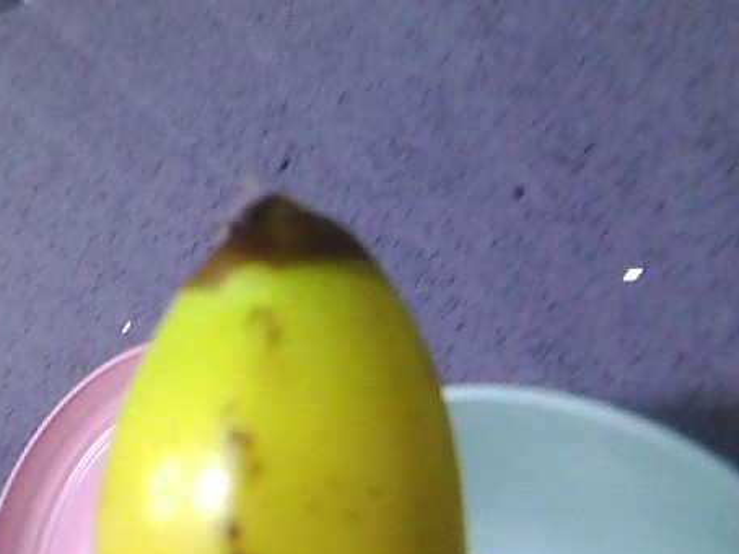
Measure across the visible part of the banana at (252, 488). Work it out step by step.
Real span ~ 3.3 cm
Opposite edges: (103, 488), (459, 488)
Span in pixels = 459 - 103 = 356 px
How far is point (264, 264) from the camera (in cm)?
7.3
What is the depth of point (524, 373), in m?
0.30
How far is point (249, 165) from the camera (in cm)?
42.9
